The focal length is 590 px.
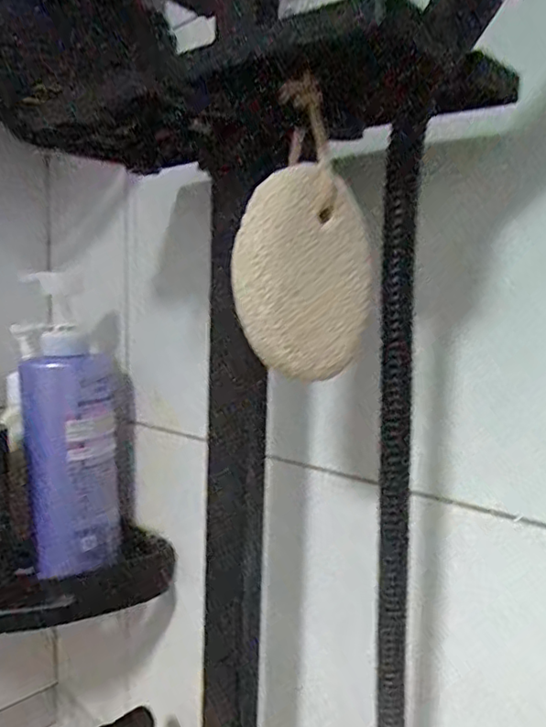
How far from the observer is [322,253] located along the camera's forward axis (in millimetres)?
232

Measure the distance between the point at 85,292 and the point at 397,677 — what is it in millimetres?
370

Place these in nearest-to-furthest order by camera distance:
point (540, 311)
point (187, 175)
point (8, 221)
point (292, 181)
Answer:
1. point (292, 181)
2. point (540, 311)
3. point (187, 175)
4. point (8, 221)

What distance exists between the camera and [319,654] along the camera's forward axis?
0.384 m

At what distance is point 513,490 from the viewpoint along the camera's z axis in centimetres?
29.0

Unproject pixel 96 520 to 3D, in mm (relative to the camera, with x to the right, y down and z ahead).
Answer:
(-138, 123, 459)

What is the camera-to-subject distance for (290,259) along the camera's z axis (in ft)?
0.732

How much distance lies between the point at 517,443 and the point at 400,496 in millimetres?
78

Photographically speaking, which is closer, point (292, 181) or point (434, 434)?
point (292, 181)

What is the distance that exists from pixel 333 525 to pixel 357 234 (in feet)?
0.674

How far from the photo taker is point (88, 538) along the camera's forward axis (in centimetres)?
45.3

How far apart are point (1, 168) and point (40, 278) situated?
101 millimetres

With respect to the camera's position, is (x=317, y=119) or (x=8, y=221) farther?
(x=8, y=221)

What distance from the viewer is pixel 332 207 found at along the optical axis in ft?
0.758

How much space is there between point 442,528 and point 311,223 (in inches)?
6.89

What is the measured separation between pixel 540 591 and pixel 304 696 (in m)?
0.186

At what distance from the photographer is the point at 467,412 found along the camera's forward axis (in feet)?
0.972

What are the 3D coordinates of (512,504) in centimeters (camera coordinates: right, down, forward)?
(11.8, 6.9, 28.8)

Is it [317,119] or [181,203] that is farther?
[181,203]

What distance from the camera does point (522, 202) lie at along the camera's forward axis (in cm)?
26.7

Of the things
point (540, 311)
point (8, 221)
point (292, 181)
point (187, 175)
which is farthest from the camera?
point (8, 221)

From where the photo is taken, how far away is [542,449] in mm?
286

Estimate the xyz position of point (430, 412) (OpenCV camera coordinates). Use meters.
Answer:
(0.081, 0.025, 0.301)
